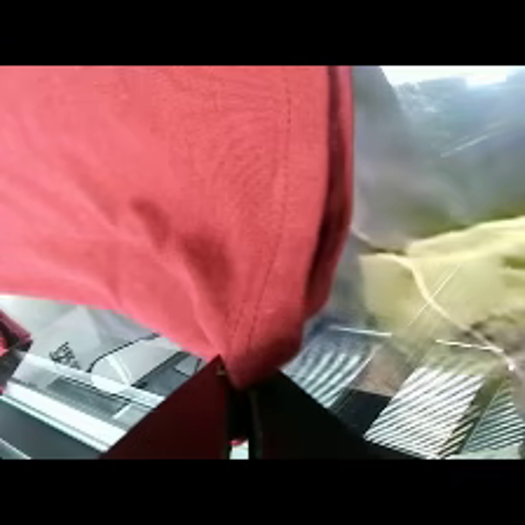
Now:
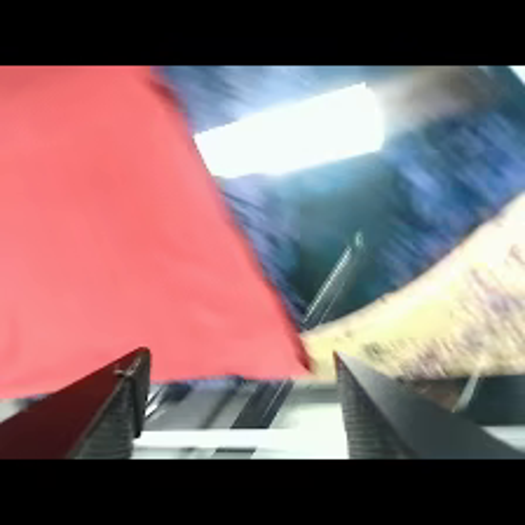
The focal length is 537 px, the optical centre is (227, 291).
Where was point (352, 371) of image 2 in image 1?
moved
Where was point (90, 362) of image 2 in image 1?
[151, 289]
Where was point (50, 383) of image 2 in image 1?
[98, 307]
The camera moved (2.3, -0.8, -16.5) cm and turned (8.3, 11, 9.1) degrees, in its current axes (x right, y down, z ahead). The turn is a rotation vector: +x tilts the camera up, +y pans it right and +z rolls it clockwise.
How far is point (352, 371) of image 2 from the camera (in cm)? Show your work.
Same point in image 1: it moved, so can't triangulate
Depth by eye ≈ 9.4 cm
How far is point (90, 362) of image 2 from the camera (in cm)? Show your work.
Same point in image 1: (151, 289)
Lens distortion: small
With the camera's turn undone = (151, 289) rotated by (-8.3, -11, -9.1) degrees = (47, 390)
Shift in x = 47 - 90 = -43 px
Pixels from centre = 47 - 227 = -180 px
Depth = (focal length × move right - pixels from centre × move ahead) / shift = (537 × 2.3 - (-180) × (-16.5)) / (-43) = (1235.1 - 2970) / (-43) = -1734.9 / (-43) = 40.3 cm
